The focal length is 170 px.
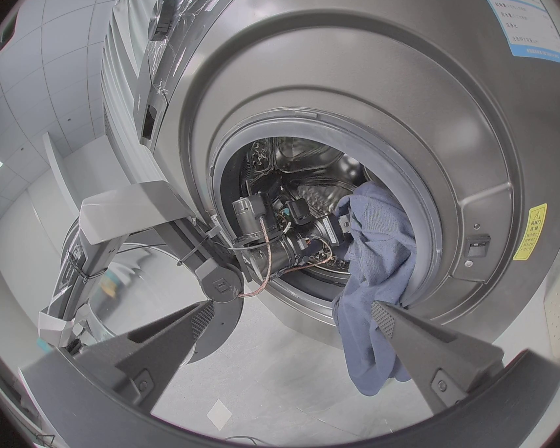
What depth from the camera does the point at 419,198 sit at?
0.328 ft

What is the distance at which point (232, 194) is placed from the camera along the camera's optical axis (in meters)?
0.285

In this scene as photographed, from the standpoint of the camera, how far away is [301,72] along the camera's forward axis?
0.310ft

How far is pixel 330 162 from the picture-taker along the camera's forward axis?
421 mm

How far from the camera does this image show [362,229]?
0.206 metres

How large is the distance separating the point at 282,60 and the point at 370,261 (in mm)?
219

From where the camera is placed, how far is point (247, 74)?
114 millimetres

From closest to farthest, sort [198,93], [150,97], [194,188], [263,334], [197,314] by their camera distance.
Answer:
1. [197,314]
2. [198,93]
3. [150,97]
4. [194,188]
5. [263,334]

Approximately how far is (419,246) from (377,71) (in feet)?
0.460

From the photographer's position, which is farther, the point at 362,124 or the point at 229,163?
the point at 229,163

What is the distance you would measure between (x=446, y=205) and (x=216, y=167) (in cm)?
24.7

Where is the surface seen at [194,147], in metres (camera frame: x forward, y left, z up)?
(0.226, 0.129, 0.113)

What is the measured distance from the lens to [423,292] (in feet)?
0.484

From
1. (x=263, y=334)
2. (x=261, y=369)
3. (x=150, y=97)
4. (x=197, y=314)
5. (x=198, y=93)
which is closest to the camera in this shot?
(x=197, y=314)

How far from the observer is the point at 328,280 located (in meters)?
0.343

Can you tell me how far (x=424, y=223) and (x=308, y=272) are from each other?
0.961 ft

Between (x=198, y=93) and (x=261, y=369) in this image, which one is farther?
(x=261, y=369)

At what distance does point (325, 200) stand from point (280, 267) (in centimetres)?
33.8

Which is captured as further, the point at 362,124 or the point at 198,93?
the point at 198,93

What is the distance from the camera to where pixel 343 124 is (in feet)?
0.335

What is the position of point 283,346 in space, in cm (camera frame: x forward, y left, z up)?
(56.0, -0.8, -45.9)

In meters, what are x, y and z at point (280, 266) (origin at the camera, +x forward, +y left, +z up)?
(0.230, -0.001, -0.057)

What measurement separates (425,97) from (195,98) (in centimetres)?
21.9
